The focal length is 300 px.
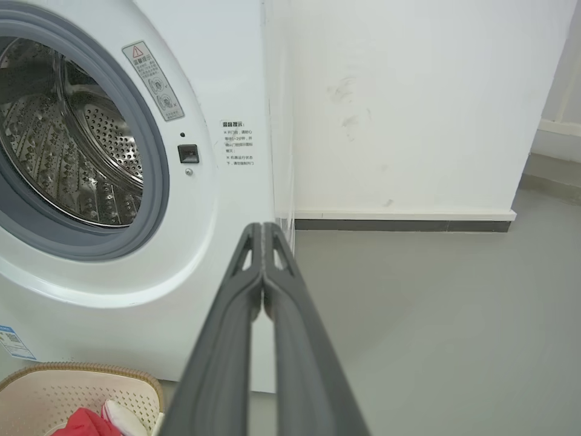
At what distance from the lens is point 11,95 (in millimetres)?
501

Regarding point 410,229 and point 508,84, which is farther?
point 410,229

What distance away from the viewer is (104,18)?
0.270m

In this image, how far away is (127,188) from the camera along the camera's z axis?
76.4 centimetres

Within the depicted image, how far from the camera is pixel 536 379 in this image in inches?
23.52

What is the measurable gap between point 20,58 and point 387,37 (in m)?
0.830

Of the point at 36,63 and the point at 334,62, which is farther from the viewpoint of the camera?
the point at 334,62

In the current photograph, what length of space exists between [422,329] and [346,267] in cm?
26.3

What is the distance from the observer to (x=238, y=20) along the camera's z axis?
0.255m

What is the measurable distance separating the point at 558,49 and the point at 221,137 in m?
0.920

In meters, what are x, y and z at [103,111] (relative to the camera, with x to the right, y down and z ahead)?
(-0.468, -0.269, 0.696)

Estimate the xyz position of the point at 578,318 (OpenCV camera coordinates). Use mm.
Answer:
(656, 228, 722)

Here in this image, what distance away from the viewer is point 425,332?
0.701m

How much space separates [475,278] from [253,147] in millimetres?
792

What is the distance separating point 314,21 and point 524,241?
2.941 ft

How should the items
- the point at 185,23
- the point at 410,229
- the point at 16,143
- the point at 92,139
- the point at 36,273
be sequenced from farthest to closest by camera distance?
the point at 410,229 → the point at 92,139 → the point at 16,143 → the point at 36,273 → the point at 185,23

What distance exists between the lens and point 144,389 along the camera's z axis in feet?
1.484

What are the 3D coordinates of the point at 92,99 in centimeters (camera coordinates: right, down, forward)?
(-48.7, -29.4, 68.2)

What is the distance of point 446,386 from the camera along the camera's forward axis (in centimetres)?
59.3

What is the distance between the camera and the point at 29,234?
424 mm

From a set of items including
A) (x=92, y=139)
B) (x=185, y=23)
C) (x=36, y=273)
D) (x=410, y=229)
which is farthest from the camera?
(x=410, y=229)

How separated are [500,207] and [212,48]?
1.026 meters

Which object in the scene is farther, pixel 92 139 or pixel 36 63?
pixel 92 139
